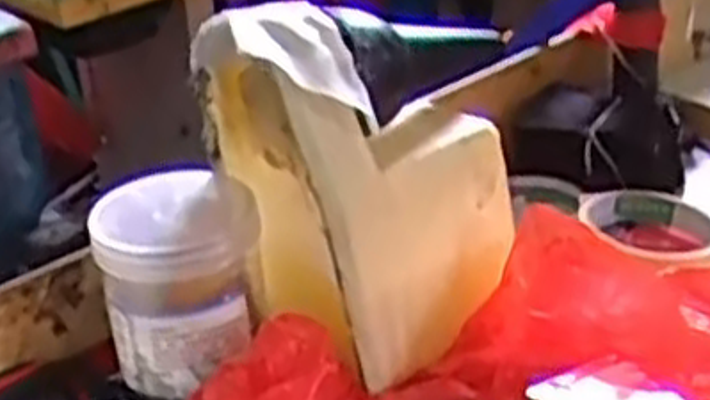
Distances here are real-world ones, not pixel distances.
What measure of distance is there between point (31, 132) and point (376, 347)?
4.817 ft

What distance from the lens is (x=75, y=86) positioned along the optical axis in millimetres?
2160

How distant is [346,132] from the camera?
59.4cm

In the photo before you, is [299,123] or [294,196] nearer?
[299,123]

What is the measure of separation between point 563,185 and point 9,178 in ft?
4.28

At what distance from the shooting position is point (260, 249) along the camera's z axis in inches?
26.97

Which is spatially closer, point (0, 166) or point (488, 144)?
point (488, 144)

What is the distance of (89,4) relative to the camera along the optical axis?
4.902ft

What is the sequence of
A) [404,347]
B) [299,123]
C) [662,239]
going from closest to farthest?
[299,123] < [404,347] < [662,239]

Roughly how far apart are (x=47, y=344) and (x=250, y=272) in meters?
0.12

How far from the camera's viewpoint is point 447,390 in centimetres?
61.3

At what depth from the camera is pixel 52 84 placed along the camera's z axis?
217.7 cm

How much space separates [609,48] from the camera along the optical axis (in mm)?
951

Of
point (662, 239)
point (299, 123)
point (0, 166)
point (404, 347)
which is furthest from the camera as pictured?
point (0, 166)

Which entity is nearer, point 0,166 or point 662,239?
point 662,239

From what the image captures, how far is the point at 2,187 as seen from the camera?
77.32 inches

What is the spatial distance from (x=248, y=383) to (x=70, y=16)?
996 mm

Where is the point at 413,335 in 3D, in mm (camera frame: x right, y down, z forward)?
(31, 71, 644)

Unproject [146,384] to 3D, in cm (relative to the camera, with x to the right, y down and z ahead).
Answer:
(-11.1, 9.8, 64.5)

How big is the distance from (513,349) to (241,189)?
0.575 feet

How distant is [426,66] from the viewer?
776mm

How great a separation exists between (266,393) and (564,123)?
0.40 meters

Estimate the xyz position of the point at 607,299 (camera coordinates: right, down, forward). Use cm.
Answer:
(12.9, 5.1, 62.5)
